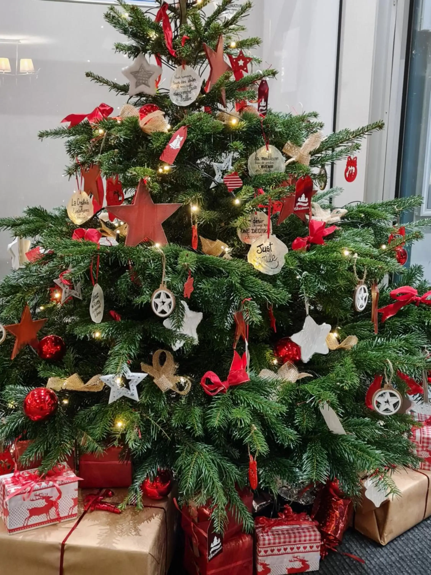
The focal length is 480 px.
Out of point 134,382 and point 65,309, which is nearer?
point 134,382

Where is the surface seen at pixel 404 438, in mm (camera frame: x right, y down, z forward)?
(407, 325, 1033)

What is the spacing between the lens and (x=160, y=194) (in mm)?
1070

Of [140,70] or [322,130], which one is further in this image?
[322,130]

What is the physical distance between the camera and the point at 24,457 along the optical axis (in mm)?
880

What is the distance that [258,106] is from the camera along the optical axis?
1.14 meters

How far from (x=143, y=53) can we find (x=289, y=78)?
43.8 inches

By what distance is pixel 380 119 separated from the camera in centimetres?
160

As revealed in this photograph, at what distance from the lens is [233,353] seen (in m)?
1.04

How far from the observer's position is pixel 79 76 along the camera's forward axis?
187cm

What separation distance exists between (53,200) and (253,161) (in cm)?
116

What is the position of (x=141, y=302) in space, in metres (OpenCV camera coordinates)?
(-0.15, 0.03, 1.00)

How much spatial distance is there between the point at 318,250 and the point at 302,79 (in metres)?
1.22

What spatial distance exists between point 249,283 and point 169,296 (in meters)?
0.15

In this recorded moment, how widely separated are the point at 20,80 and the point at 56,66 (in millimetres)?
146

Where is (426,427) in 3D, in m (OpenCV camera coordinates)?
(0.58, 0.38, 1.32)

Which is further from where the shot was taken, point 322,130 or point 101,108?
point 322,130

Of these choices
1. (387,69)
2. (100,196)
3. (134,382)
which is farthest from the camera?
(387,69)

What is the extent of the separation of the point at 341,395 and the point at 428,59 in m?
1.20

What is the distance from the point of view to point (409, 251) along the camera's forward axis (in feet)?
5.53

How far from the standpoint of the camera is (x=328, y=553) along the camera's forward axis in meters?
1.15

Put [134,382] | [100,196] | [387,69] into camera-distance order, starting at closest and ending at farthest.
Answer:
1. [134,382]
2. [100,196]
3. [387,69]

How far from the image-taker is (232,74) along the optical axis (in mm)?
1054
